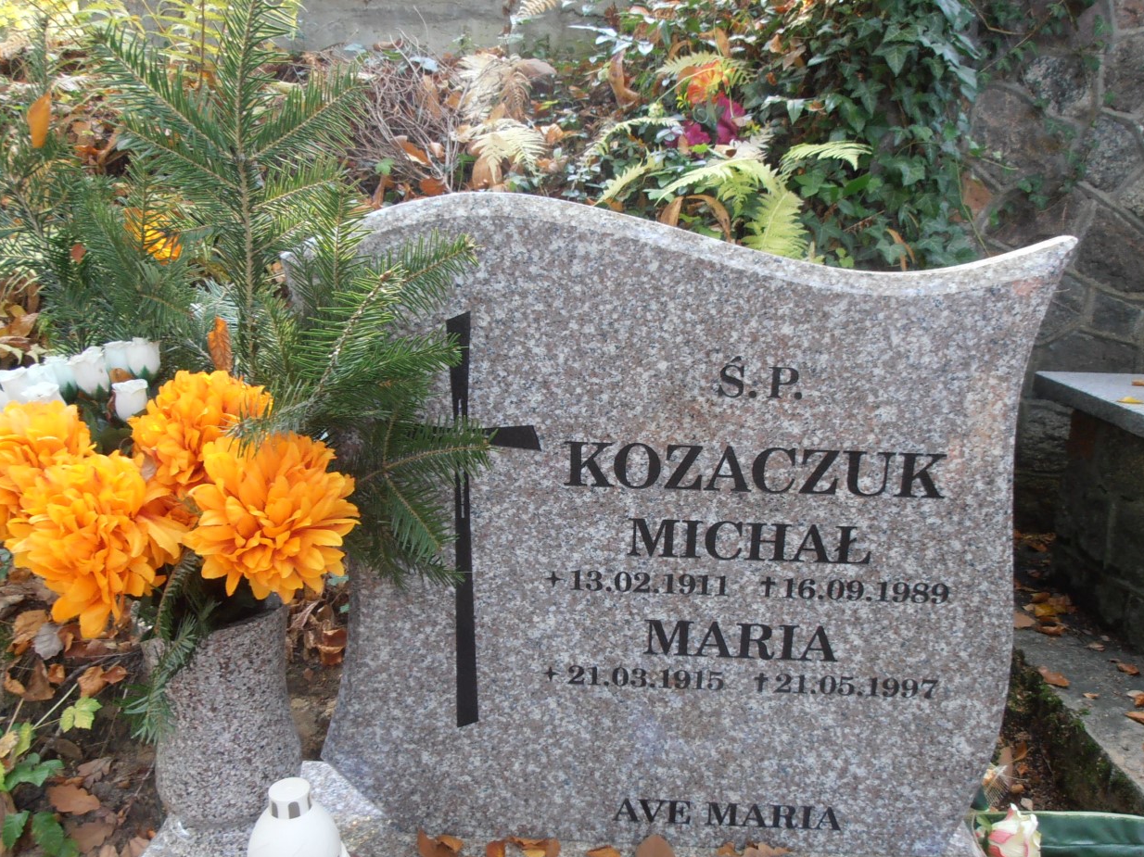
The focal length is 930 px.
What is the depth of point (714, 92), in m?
1.700
